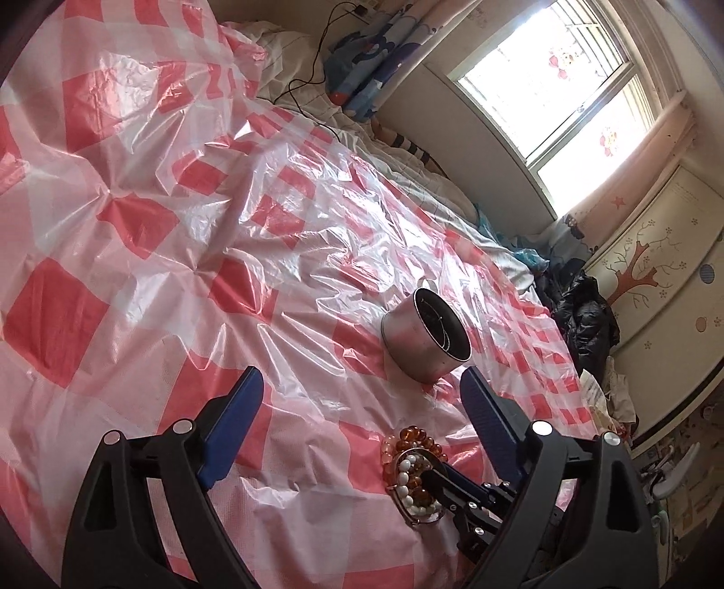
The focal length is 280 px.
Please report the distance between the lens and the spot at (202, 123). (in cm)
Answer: 23.6 centimetres.
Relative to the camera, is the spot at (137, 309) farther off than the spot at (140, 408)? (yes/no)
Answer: Yes.
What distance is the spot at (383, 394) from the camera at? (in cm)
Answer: 22.8 centimetres.
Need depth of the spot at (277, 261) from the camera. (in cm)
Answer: 24.8 centimetres.
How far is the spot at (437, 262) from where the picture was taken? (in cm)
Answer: 53.8 centimetres.
